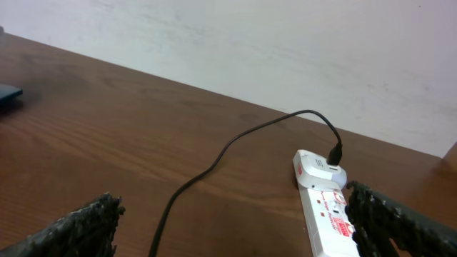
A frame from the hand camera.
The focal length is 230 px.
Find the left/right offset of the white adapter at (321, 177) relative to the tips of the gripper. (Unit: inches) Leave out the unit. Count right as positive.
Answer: +5.3
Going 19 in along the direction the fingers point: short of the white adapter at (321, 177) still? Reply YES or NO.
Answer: NO
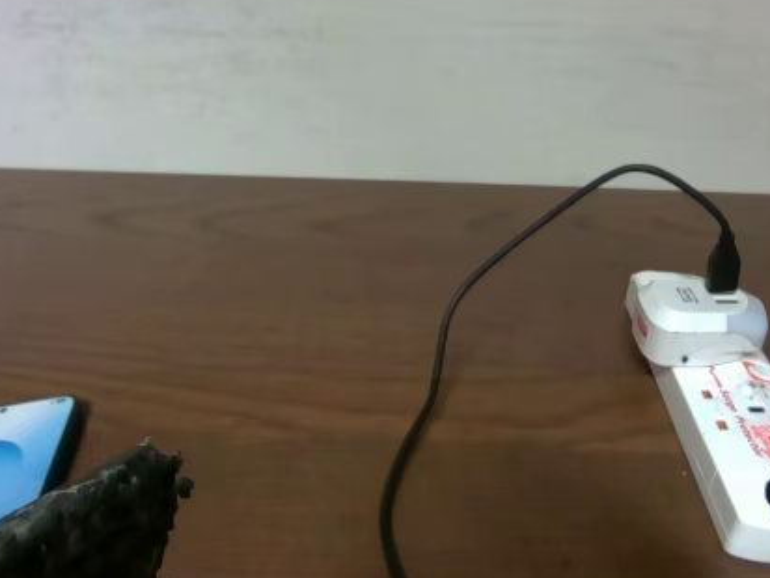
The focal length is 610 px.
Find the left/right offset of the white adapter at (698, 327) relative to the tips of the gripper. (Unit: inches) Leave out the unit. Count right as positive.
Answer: +5.0
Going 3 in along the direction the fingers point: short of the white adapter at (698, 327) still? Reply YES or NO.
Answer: YES
